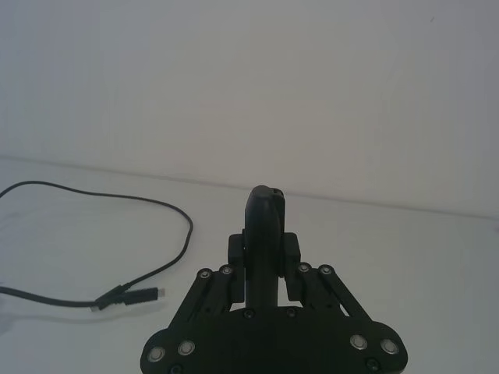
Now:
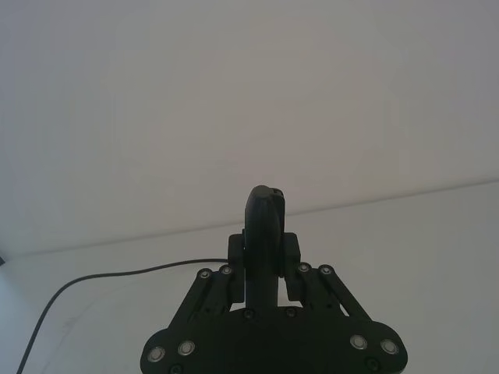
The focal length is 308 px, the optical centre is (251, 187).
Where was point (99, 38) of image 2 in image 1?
out of view
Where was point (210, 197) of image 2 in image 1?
[173, 150]
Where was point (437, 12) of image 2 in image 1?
[386, 66]
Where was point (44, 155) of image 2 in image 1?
[35, 63]
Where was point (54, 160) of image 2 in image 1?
[43, 71]
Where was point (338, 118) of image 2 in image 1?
[294, 120]
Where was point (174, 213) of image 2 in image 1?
[137, 154]
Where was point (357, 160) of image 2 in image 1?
[299, 157]
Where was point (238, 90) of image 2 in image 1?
[224, 69]
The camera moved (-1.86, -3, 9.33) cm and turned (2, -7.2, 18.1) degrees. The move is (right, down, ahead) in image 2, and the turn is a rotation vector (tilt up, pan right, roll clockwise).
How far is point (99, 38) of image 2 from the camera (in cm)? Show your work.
Match in image 1: out of view, so can't triangulate
Depth by eye: about 41.6 cm
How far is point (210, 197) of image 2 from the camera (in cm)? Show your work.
Match in image 1: (173, 150)
Lens distortion: small
Without the rotation = (173, 150) rotated by (-2, 7.2, -18.1) degrees = (207, 181)
Parallax in y = 181 - 197 = -16 px
Pixels from centre = 181 - 187 = -6 px
Depth = (focal length * move down - pixels from centre * move ahead) / parallax = (308 * (-3) - (-6) * 9.33) / (-16) = (-924 - (-55.98)) / (-16) = -868.02 / (-16) = 54.3 cm
